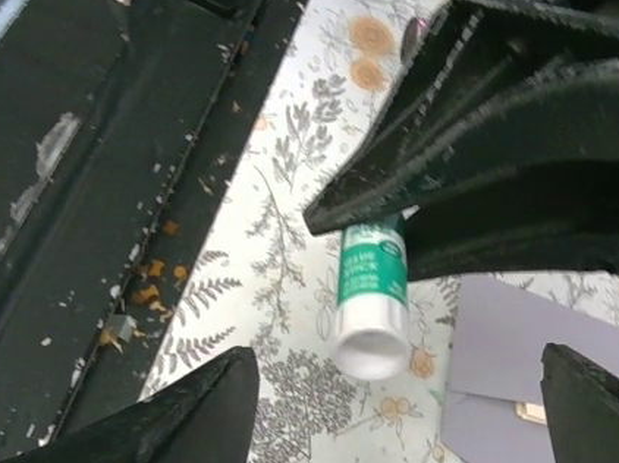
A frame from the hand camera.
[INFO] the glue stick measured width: 1.8 cm
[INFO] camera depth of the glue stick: 15.0 cm
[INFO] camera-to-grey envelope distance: 45.9 cm
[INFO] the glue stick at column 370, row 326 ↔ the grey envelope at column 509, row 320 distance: 32.1 cm
